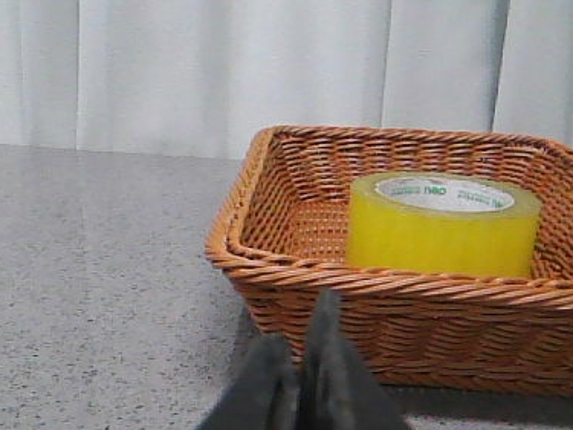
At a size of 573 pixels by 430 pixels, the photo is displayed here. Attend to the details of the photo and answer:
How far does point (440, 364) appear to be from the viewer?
33.3 cm

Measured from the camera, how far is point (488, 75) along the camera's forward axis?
30.03 inches

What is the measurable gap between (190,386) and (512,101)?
1.763 feet

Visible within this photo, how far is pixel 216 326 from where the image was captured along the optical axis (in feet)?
1.319

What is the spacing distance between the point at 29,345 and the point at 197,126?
449 millimetres

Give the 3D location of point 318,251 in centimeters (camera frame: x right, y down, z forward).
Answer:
(2.2, 2.5, 51.4)

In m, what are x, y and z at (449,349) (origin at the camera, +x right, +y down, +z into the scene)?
(0.071, 0.059, 0.324)

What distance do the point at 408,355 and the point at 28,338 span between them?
7.46 inches

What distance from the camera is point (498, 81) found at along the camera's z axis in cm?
76.5

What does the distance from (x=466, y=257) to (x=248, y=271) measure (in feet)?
0.472

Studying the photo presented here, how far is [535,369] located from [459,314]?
0.181 feet

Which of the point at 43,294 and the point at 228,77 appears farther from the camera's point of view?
the point at 228,77

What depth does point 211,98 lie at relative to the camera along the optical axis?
0.786 meters

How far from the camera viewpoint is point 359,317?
12.25 inches

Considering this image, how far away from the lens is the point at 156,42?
0.767 m

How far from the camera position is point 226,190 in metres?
0.684

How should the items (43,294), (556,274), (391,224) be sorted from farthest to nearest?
(556,274) > (43,294) > (391,224)

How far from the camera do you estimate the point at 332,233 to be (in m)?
0.551

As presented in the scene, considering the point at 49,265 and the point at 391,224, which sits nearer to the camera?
the point at 391,224

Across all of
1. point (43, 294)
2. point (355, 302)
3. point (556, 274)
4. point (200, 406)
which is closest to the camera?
point (355, 302)

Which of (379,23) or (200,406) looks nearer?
(200,406)

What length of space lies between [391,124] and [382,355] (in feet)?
1.573

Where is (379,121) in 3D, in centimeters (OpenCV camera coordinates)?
(9.7, -9.7, 77.8)
